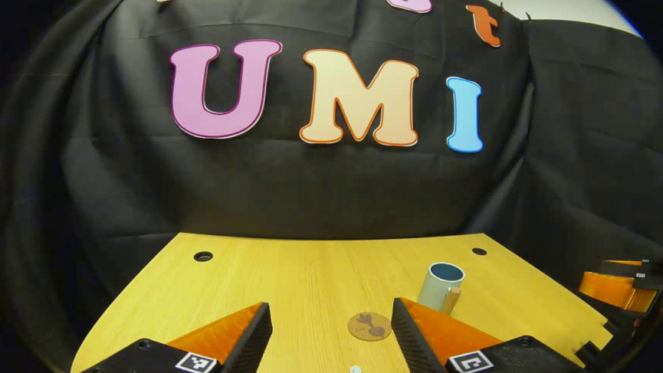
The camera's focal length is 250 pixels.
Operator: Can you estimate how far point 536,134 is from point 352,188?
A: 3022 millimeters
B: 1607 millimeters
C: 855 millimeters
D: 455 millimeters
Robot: C
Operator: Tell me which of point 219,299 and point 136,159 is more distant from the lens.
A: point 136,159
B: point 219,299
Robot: A
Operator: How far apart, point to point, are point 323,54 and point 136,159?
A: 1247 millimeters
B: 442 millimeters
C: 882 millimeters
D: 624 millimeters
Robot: D
